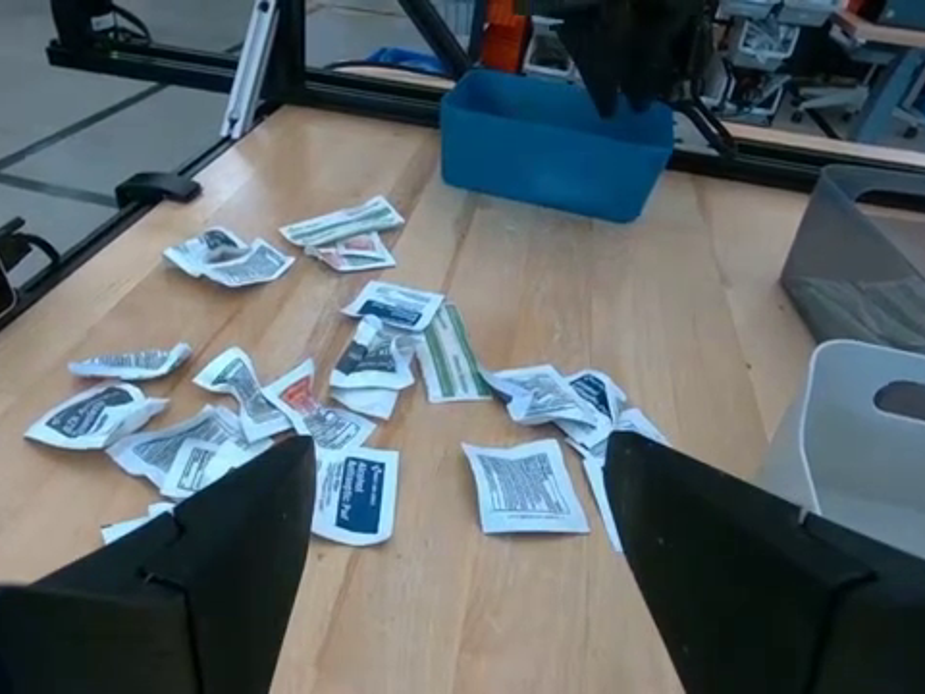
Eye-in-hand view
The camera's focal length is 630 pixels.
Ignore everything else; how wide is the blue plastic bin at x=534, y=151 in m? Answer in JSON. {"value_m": 0.175}
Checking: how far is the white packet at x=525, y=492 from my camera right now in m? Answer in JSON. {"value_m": 0.279}
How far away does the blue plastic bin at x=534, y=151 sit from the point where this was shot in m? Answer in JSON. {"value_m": 0.491}
